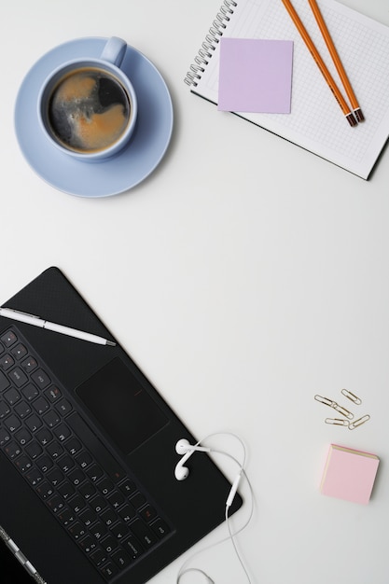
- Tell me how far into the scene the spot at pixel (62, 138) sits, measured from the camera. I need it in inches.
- 33.6 inches
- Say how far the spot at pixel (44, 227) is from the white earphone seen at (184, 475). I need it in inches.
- 11.3 inches
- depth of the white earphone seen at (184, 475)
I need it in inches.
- 34.6 inches
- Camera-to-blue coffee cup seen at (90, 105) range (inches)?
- 33.7 inches
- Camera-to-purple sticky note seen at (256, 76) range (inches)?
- 34.9 inches
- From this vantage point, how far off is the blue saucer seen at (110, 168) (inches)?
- 34.7 inches
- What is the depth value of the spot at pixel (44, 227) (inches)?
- 35.5 inches
